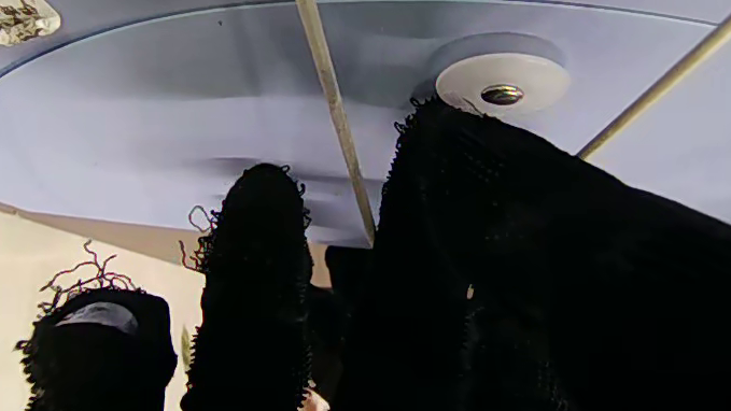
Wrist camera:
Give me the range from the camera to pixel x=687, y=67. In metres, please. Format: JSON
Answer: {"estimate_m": 0.109}
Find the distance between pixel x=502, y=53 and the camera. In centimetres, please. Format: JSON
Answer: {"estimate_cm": 10.7}
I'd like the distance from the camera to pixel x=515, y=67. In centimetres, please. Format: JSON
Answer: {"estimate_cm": 11.0}
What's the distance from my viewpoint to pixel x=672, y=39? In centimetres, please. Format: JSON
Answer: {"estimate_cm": 10.1}
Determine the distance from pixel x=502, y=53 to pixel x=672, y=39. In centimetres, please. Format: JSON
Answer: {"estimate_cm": 2.8}
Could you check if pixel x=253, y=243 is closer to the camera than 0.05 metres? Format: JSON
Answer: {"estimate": false}
